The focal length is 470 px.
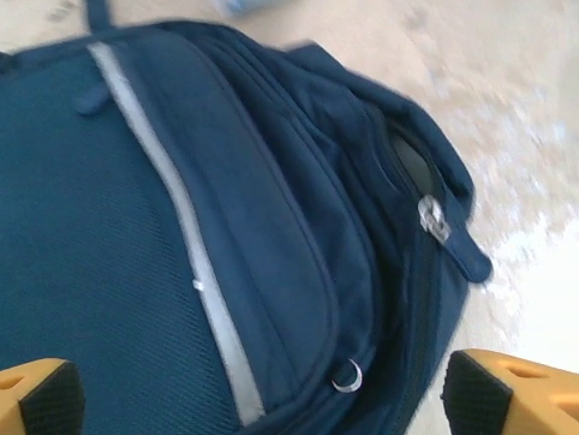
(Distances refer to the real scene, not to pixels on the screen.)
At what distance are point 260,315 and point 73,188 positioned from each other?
12.4cm

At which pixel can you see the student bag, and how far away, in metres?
(175,254), 0.212 metres

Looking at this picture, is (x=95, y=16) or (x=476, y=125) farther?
(x=95, y=16)

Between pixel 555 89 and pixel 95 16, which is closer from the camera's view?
pixel 555 89

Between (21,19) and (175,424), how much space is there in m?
0.405

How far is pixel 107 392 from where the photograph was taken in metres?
0.187

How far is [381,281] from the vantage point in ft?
0.699

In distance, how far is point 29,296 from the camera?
21.3 cm

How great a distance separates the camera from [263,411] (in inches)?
7.07

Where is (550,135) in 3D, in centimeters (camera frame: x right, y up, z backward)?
(16.1, 5.1, -29.9)

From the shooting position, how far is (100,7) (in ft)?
1.308

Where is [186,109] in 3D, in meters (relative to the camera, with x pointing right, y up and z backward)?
(-0.054, 0.056, -0.241)

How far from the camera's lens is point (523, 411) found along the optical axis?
0.232 feet

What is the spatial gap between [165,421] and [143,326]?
4.0 cm

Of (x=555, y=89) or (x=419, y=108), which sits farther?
(x=555, y=89)

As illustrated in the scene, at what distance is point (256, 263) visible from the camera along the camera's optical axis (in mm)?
208

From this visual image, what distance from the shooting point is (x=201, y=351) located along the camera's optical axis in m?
0.191

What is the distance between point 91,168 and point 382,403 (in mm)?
182
